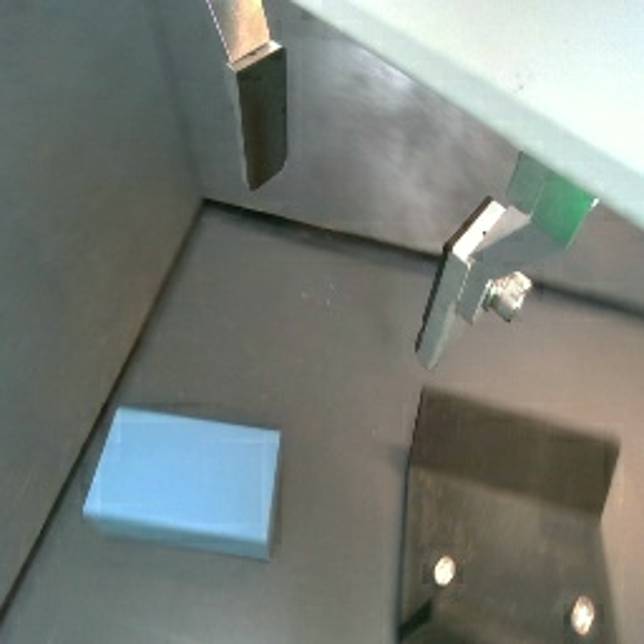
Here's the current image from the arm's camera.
> how big is the block at <172, 479> lengthwise
[inches] Answer in JSON.
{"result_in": 3.9}
